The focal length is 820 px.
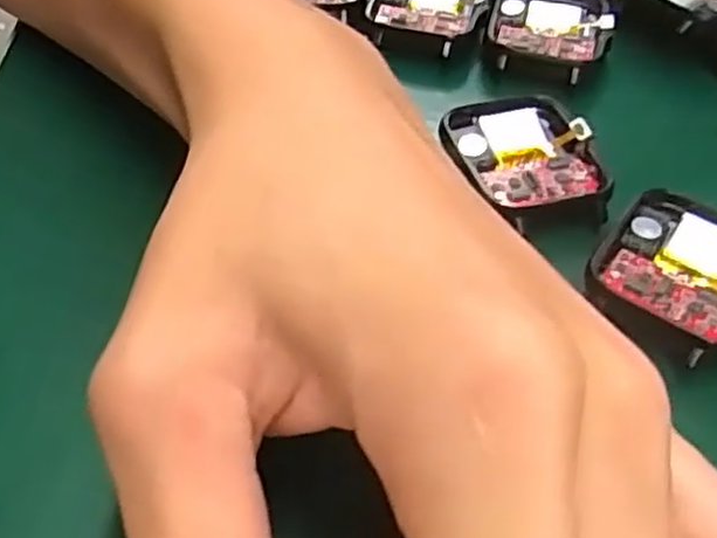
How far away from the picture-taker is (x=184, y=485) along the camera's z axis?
11.6cm

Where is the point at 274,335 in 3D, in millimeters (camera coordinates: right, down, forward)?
(-13, 10, 124)

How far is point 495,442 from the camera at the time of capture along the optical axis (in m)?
0.099

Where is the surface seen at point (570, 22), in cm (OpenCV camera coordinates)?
(6.9, -8.0, 26.6)

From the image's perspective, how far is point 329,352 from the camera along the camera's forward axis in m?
0.115

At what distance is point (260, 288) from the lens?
0.125m

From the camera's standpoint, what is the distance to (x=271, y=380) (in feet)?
0.411

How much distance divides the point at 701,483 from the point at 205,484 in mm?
86

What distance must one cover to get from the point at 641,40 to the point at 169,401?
20.5cm

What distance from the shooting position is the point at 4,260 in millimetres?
198

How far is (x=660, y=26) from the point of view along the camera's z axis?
0.846 feet

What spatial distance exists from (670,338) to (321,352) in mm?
102

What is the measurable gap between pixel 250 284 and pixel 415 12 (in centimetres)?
17.1

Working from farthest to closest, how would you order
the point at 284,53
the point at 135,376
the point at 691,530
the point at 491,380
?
the point at 284,53 → the point at 691,530 → the point at 135,376 → the point at 491,380

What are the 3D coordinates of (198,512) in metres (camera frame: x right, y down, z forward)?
(-0.022, 0.034, 0.115)

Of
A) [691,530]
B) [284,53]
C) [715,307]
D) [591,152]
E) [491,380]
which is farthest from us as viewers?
[591,152]

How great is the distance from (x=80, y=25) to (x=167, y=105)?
0.155 feet

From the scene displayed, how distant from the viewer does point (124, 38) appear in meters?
0.198

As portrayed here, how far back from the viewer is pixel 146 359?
4.77 inches

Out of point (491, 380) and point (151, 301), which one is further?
point (151, 301)

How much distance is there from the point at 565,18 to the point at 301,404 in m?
0.192

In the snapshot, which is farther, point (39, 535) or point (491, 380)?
point (39, 535)
